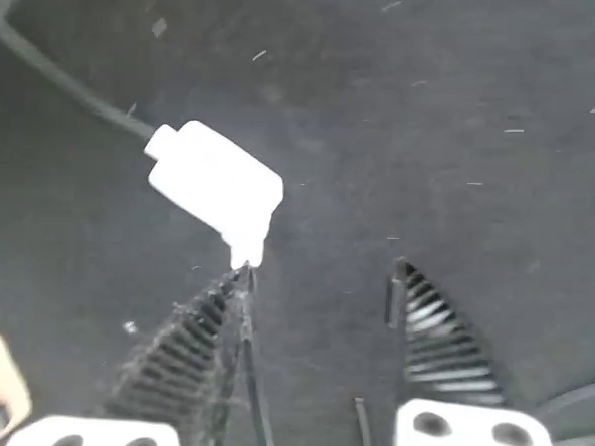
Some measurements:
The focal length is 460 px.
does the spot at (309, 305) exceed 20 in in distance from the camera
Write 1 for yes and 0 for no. 0
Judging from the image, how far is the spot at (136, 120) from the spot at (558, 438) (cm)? 31.4 cm
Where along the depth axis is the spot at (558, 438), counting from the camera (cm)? 29.5 cm
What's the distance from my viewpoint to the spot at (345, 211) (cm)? 21.8 cm
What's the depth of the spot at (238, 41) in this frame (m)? 0.182 m
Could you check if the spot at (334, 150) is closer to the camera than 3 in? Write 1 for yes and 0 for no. 0
